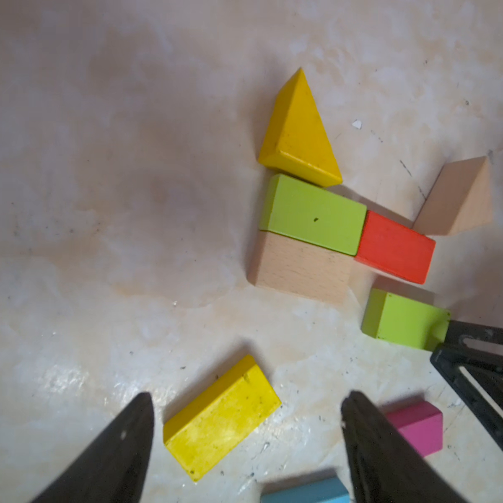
How far ahead along the tool axis is the tan block at column 303, row 269 from the TCP?
A. 0.152 metres B. 0.077 metres
Answer: B
Fingertips: closer than 0.06 metres to the red block at column 395, row 250?
A. No B. Yes
Answer: A
Is the tan block at column 303, row 269 on the gripper's right or left side?
A. right B. left
Answer: A
